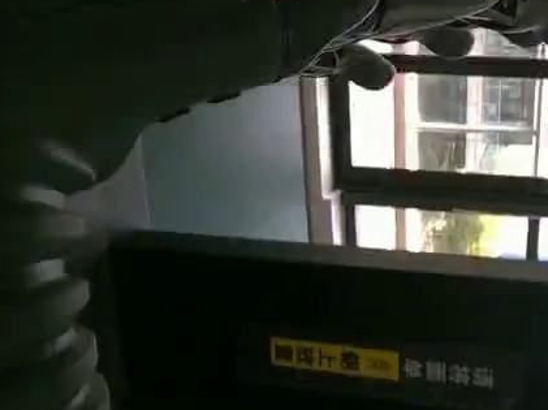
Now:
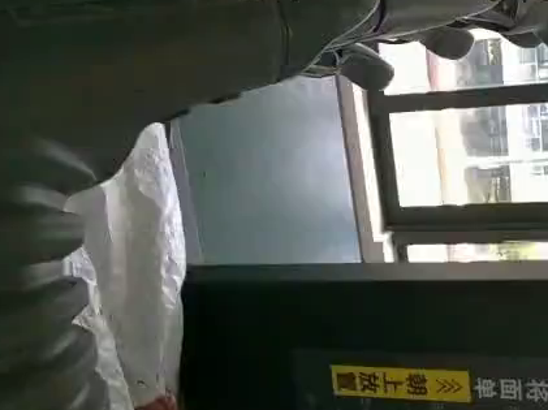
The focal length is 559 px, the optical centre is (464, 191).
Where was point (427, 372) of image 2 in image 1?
[360, 351]
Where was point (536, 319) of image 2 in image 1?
[468, 312]
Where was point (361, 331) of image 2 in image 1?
[303, 308]
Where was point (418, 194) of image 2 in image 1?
[371, 153]
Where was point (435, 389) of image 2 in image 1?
[366, 366]
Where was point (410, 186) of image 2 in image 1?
[364, 145]
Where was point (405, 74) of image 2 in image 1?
hidden
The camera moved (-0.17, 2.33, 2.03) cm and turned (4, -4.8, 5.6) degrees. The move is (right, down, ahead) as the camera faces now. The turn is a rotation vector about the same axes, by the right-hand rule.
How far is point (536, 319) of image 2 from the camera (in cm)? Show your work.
Same point in image 1: (468, 312)
Lens distortion: small
Corrected for the turn = (468, 312) rotated by (-4, 4.8, -5.6) degrees = (529, 351)
Shift in y = 351 - 319 = 32 px
Pixels from centre = 351 - 191 = 160 px
Depth = (focal length * move down - pixels from centre * move ahead) / shift = (559 * 2.33 - 160 * 2.03) / 32 = (1302.47 - 324.8) / 32 = 977.67 / 32 = 30.6 cm
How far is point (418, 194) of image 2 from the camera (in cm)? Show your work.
Same point in image 1: (371, 153)
Lens distortion: small
Corrected for the turn = (371, 153) rotated by (-4, 4.8, -5.6) degrees = (417, 199)
Shift in y = 199 - 194 = 5 px, too small to triangulate
Depth by eye: about 254.1 cm
